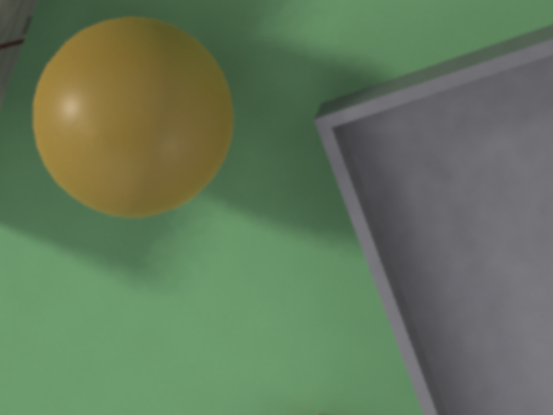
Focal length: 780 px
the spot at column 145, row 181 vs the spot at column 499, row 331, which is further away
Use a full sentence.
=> When the spot at column 145, row 181 and the spot at column 499, row 331 are compared by camera distance, the farther is the spot at column 499, row 331.
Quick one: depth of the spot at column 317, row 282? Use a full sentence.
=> In camera coordinates, the spot at column 317, row 282 has a depth of 256 millimeters.
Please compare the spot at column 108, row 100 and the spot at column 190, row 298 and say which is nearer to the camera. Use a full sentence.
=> Depth-wise, of the spot at column 108, row 100 and the spot at column 190, row 298, the nearer is the spot at column 108, row 100.
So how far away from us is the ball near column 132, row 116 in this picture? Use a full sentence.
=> The distance from the camera to the ball near column 132, row 116 comes out to 190 millimeters.
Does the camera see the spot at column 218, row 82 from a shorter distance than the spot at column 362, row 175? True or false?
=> True.
